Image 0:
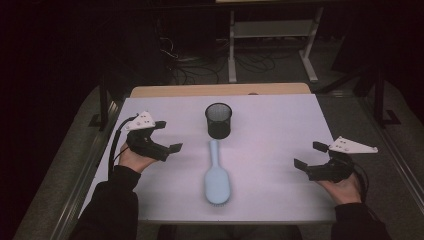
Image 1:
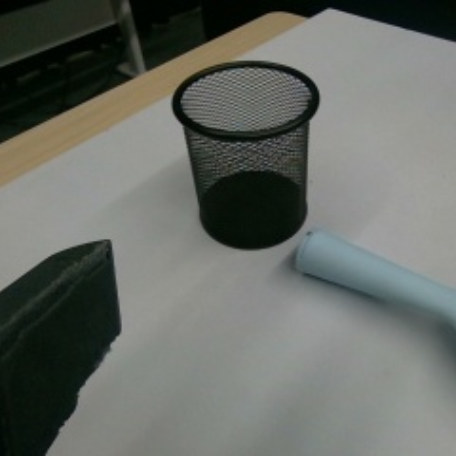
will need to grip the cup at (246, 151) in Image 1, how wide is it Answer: Side to side, the width of the cup at (246, 151) in Image 1 is about 0.075 m.
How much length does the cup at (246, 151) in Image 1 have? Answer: Tip to tip, the cup at (246, 151) in Image 1 measures about 0.126 m.
